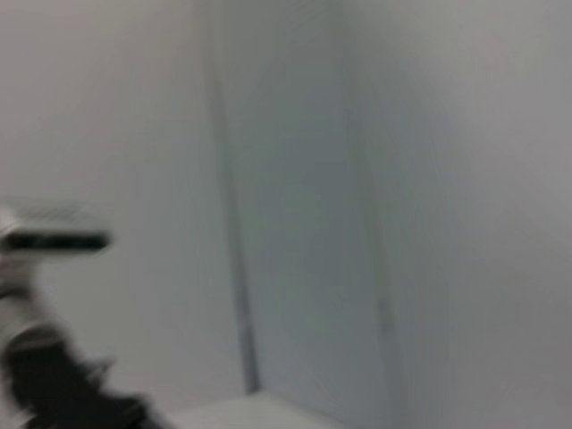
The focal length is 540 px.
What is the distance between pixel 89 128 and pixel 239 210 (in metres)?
0.253

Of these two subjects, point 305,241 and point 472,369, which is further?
point 305,241

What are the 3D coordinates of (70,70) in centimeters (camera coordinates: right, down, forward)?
(-31.8, -20.9, 78.3)

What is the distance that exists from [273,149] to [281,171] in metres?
0.034

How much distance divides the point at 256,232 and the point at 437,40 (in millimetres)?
421

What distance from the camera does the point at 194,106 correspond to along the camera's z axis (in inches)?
34.11

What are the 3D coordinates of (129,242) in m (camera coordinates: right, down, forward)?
(-0.245, 0.040, 0.816)

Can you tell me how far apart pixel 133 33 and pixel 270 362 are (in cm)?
54.7

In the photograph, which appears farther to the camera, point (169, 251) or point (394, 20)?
point (169, 251)

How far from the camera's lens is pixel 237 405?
833mm

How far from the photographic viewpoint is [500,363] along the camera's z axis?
51.0 cm

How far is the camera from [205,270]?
0.867 m

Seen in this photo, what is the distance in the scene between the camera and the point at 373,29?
1.924ft

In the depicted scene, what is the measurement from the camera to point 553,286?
1.510 feet

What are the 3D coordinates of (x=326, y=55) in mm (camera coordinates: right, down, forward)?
(41, -190, 644)

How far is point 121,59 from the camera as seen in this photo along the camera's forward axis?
81.6 centimetres

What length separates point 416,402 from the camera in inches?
23.81

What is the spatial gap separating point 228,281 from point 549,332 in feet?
1.731

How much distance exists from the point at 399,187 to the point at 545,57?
203mm

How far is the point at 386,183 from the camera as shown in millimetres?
607

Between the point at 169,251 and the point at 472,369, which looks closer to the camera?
the point at 472,369
